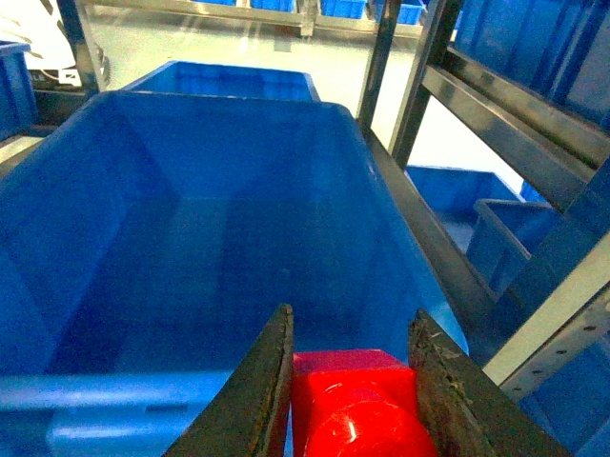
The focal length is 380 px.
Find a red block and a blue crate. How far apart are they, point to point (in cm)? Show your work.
Red block: at (353, 397), depth ≈ 7.9 cm
Blue crate: at (17, 104), depth ≈ 85.1 cm
Gap across the image ≈ 73.6 cm
Depth gap = 85.1 − 7.9 = 77.2 cm
Total distance = √(gap across the image² + depth gap²) = √(73.6² + 77.2²) = 106.7 cm
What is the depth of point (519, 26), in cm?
66.2
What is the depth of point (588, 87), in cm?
49.3
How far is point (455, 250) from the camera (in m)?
0.554
